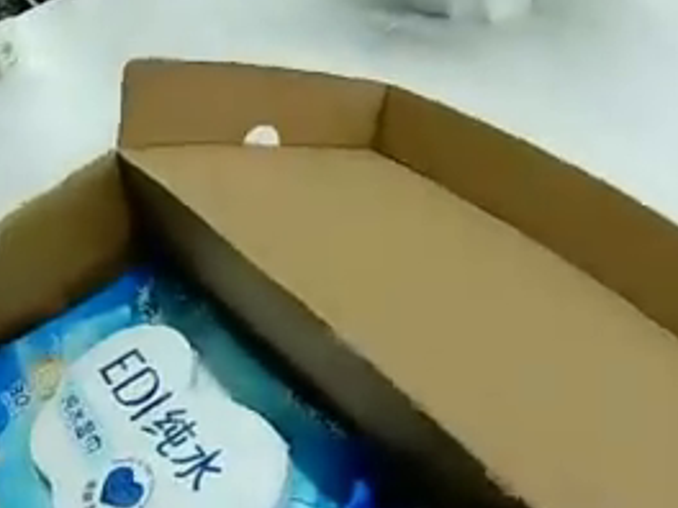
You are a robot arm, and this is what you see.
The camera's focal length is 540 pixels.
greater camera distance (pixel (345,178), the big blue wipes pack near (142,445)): pixel (345,178)
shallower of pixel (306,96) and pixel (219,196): pixel (219,196)
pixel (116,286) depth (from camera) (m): 0.22
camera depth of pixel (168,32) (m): 0.62
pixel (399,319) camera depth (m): 0.13
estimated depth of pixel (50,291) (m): 0.21
